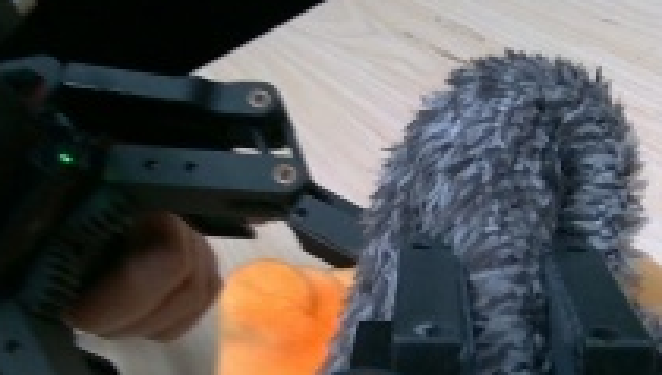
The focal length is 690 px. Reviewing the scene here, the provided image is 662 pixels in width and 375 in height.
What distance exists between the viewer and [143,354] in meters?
0.318

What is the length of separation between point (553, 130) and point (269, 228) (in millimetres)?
275

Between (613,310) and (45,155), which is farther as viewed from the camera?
(45,155)

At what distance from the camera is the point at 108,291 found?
7.58 inches

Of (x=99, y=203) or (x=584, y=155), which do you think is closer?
(x=584, y=155)

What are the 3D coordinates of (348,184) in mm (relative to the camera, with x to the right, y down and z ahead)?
(10, -1, 364)

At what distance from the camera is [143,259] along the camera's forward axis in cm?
19.6

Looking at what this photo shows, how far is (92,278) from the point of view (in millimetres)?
191

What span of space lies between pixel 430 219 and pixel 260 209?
79 millimetres

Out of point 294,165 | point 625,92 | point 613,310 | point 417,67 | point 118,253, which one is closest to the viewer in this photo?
point 613,310

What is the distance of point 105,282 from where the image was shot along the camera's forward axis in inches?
7.57

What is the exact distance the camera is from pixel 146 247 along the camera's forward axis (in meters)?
0.196

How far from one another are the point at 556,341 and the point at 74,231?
0.129 metres

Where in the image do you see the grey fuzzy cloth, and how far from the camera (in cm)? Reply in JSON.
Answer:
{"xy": [515, 171], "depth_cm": 8.9}

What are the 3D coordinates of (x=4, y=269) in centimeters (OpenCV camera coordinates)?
(-7.3, 1.9, 16.6)

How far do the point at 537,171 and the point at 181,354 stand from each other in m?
0.251

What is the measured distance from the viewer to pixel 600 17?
0.400m

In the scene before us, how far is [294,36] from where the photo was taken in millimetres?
528
